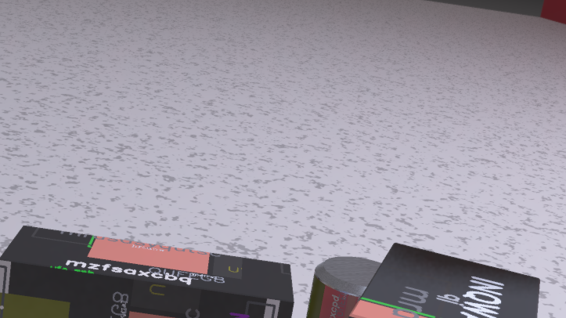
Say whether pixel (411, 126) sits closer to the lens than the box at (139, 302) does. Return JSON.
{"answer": false}
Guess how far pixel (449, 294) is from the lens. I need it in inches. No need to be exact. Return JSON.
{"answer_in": 15}
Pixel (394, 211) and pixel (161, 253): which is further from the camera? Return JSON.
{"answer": "pixel (394, 211)"}
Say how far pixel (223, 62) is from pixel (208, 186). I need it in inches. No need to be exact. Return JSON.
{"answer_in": 37}
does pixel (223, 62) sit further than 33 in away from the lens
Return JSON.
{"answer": true}
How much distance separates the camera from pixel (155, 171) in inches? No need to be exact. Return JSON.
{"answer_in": 45}
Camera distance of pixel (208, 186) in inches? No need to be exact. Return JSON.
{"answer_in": 44}
